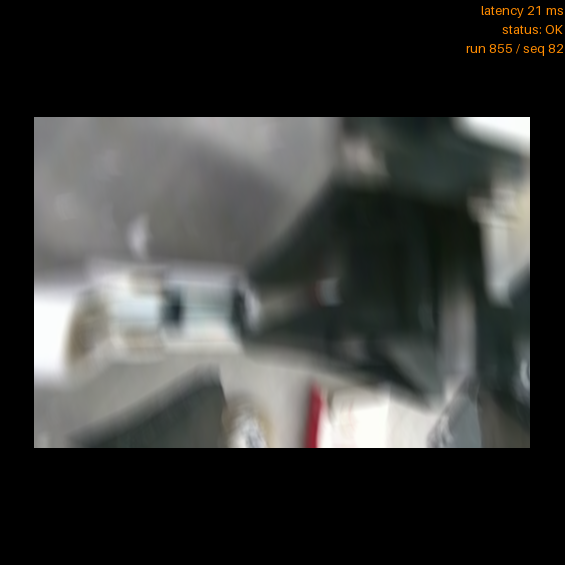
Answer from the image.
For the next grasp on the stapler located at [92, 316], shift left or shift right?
left

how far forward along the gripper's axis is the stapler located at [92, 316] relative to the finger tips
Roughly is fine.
17mm

